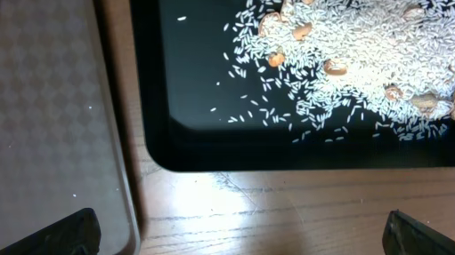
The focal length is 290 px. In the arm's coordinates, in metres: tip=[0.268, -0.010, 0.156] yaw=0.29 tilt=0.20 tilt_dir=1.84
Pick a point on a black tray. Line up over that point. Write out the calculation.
Black tray: pixel (196, 144)
Spot straight below the gripper: (237, 127)
Offset right in the picture ≈ -0.037 m
Offset up in the picture ≈ -0.016 m
Picture right, in the arm's axes = (cos(yaw), sin(yaw)) = (cos(0.29), sin(0.29)) = (0.958, 0.286)
Picture up, in the arm's axes = (-sin(yaw), cos(yaw)) = (-0.286, 0.958)
Move = offset right × picture right + offset up × picture up = -0.037 × (0.958, 0.286) + (-0.016) × (-0.286, 0.958) = (-0.031, -0.026) m
Goal = tip + move = (0.268, -0.010) + (-0.031, -0.026) = (0.237, -0.036) m
Distance to move = √((-0.031)² + (-0.026)²) = 0.040 m
Lined up already (within 0.02 m)? 0.040 ≥ 0.02, so no
